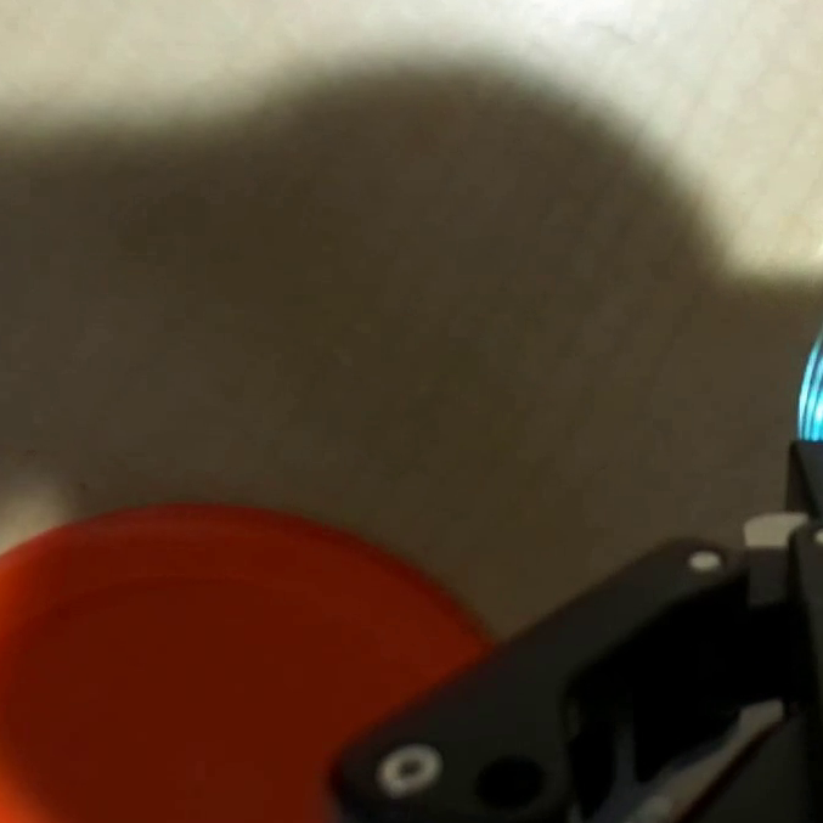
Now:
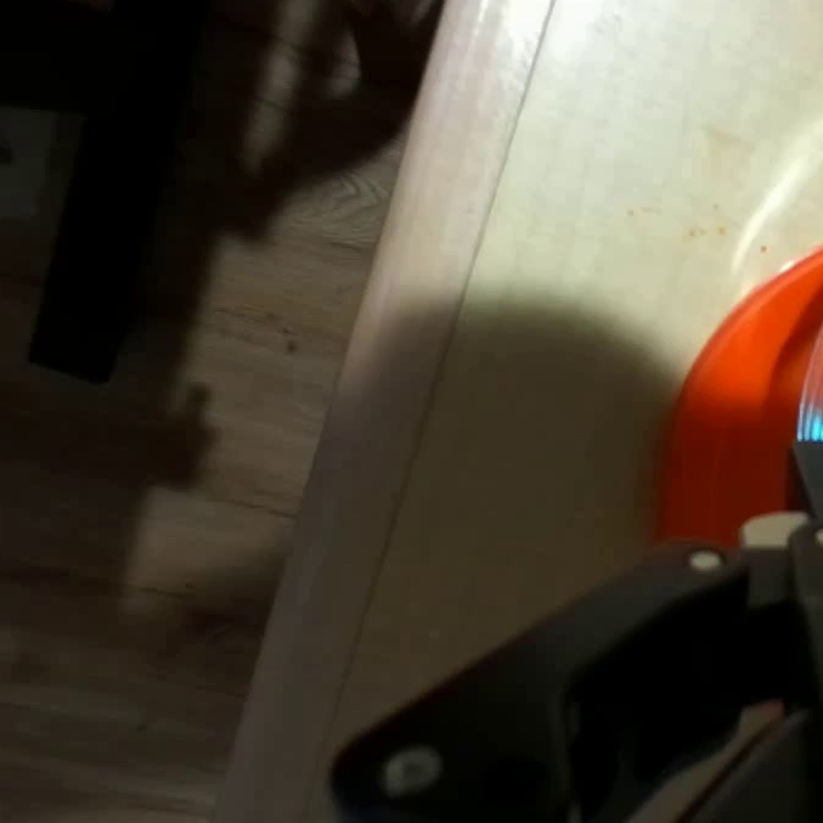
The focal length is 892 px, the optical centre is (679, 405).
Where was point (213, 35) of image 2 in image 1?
out of view
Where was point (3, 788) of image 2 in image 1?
out of view
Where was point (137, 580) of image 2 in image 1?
out of view
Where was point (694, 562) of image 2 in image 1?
on the gripper
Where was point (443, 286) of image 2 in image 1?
out of view
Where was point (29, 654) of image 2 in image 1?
out of view
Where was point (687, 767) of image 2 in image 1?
on the gripper
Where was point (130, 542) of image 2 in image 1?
out of view
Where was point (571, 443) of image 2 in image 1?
out of view
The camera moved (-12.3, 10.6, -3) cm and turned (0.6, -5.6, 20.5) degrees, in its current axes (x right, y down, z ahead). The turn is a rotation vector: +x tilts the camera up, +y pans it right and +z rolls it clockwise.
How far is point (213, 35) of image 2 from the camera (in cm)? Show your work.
Match in image 1: out of view, so can't triangulate
Estimated depth: about 94.1 cm
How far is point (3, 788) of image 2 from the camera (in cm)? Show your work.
Match in image 1: out of view, so can't triangulate
Estimated depth: about 113.3 cm
